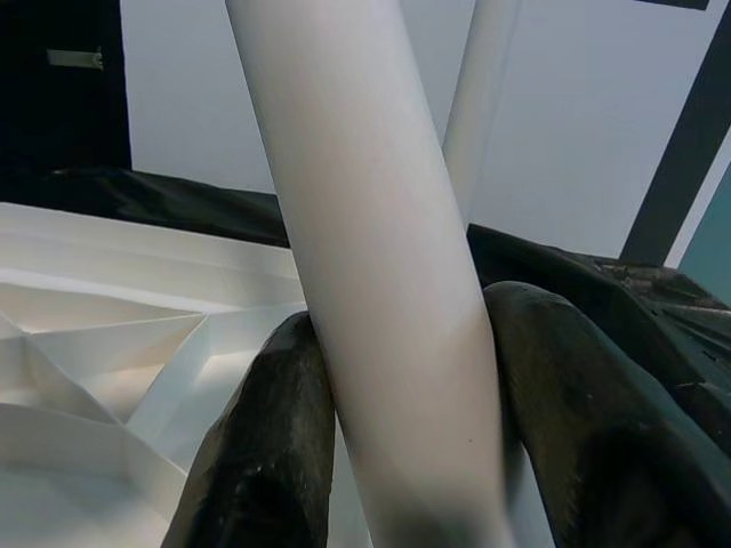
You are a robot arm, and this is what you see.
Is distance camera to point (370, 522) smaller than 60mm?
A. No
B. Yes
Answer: A
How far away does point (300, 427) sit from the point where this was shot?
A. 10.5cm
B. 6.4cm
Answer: B
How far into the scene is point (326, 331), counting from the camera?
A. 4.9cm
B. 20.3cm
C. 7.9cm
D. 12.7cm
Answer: C
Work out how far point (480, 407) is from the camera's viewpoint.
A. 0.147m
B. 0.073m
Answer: B
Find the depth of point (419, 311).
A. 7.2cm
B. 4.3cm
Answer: A
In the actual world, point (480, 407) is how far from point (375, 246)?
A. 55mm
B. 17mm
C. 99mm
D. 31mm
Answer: D
